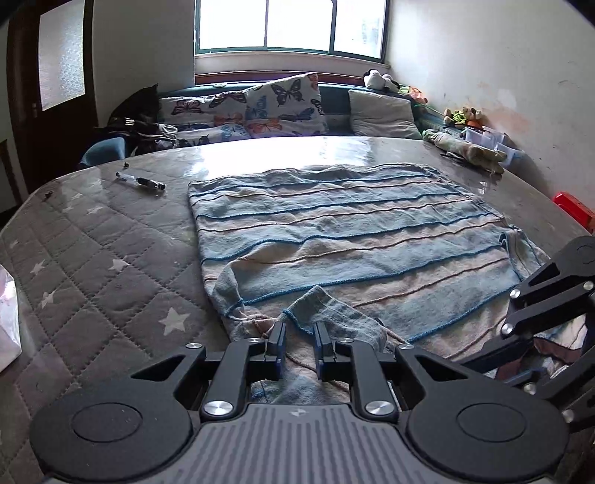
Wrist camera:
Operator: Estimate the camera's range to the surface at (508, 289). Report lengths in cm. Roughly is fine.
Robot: About 21 cm.
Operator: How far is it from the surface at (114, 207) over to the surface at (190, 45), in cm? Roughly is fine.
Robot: Just about 189 cm.
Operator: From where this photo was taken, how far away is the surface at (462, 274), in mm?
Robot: The surface at (462, 274) sits about 235 mm away.
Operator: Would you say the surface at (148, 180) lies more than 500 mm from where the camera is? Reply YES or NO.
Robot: NO
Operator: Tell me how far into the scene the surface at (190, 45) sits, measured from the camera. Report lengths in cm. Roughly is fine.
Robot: Close to 139 cm.
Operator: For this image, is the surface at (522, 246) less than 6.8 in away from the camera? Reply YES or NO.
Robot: NO
